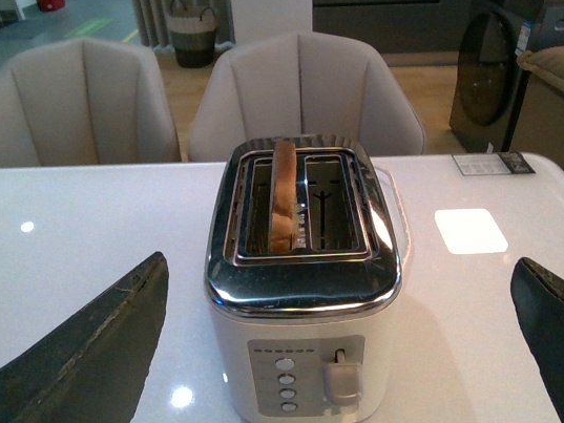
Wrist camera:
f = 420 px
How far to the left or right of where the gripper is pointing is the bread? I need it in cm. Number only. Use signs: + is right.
-2.6
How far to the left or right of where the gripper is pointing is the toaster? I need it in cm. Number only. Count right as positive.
-1.2
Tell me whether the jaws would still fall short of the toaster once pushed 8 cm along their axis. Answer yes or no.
yes
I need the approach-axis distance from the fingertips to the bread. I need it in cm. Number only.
21.2
